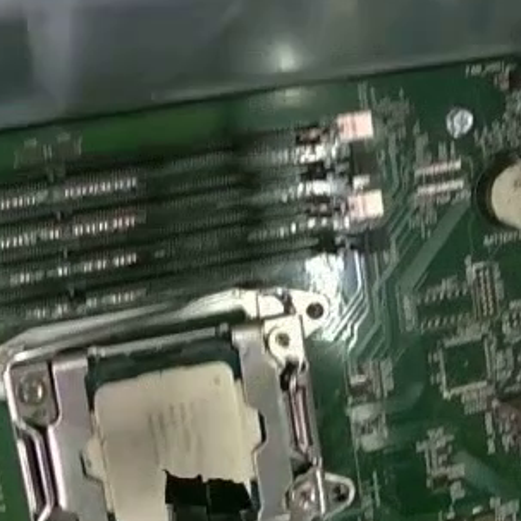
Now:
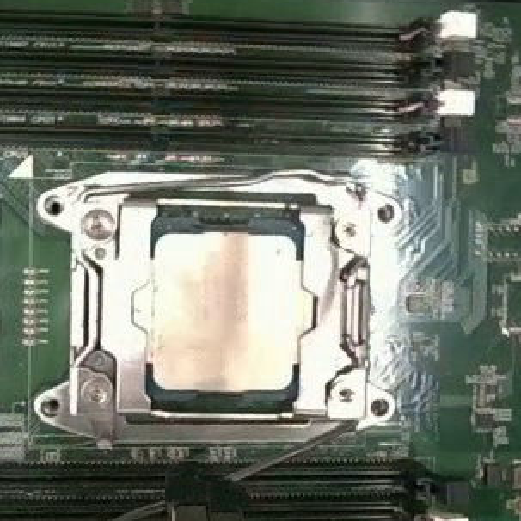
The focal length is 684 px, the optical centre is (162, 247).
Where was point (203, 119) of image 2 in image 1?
[118, 257]
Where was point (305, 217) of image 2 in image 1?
[236, 336]
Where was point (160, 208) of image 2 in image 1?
[91, 359]
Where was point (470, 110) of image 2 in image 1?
[380, 209]
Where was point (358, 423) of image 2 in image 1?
[322, 517]
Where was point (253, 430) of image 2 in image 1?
out of view
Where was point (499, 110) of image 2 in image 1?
[408, 184]
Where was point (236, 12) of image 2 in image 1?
[130, 142]
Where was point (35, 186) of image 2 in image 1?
out of view
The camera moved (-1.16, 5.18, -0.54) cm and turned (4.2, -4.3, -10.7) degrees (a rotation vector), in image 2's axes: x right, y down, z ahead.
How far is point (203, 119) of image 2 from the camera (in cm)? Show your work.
Same point in image 1: (118, 257)
Lens distortion: small
With the camera's turn undone = (118, 257) rotated by (-4.2, 4.3, 10.7) degrees = (163, 303)
Shift in y = 303 - 119 = 184 px
Pixels from centre = 303 - 247 = 56 px
Depth = (focal length * move down - pixels from centre * move ahead) / shift = (684 * 5.18 - 56 * (-0.54)) / 184 = (3543.12 - (-30.24)) / 184 = 3573.36 / 184 = 19.4 cm
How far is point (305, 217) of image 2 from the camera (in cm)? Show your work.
Same point in image 1: (236, 336)
Lens distortion: small
With the camera's turn undone = (236, 336) rotated by (-4.2, 4.3, 10.7) degrees = (266, 406)
Shift in y = 406 - 217 = 189 px
Pixels from centre = 406 - 247 = 159 px
Depth = (focal length * move down - pixels from centre * move ahead) / shift = (684 * 5.18 - 159 * (-0.54)) / 189 = (3543.12 - (-85.86)) / 189 = 3628.98 / 189 = 19.2 cm
